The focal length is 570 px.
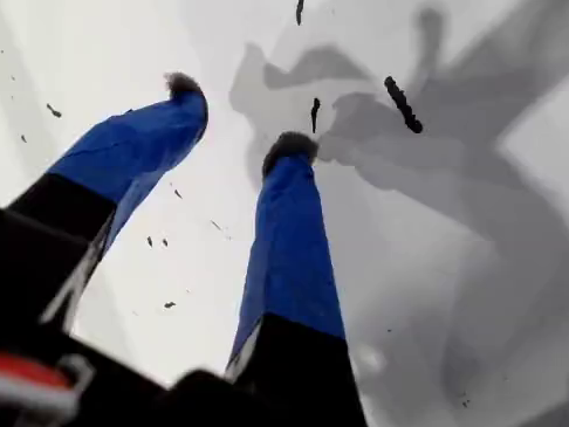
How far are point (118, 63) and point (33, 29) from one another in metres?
0.063

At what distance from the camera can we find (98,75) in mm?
224

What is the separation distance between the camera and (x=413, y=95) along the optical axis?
0.142 metres

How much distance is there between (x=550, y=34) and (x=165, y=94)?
126 mm

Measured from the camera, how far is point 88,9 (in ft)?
0.709

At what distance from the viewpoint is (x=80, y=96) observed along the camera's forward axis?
23.8cm

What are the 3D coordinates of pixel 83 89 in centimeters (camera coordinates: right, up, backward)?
(-8.3, 5.1, -23.4)

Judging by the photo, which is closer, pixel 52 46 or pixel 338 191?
pixel 338 191

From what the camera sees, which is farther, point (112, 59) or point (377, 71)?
point (112, 59)

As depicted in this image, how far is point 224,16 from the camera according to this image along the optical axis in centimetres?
17.2

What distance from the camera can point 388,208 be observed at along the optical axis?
0.517 feet

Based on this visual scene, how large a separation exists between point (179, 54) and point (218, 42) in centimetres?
2.0

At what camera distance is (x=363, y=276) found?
170 millimetres

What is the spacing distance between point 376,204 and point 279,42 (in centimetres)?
5.3

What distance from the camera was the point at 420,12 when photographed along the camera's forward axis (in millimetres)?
134

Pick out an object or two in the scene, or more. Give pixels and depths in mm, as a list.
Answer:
- bare white table [38, 18]: 242 mm

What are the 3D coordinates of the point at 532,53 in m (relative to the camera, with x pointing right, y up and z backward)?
(0.052, 0.034, -0.122)
